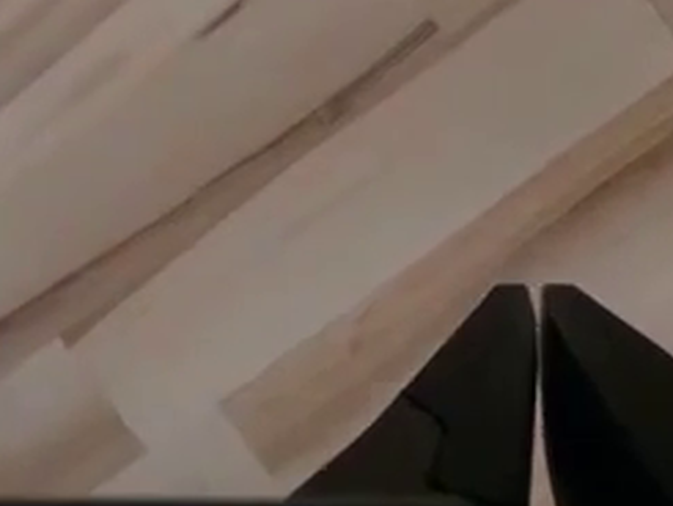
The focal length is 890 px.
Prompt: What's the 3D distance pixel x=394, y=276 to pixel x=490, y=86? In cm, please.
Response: around 6.4 cm

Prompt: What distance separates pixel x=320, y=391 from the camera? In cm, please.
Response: around 28.4 cm

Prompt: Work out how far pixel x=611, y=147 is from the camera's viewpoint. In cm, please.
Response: around 24.4 cm

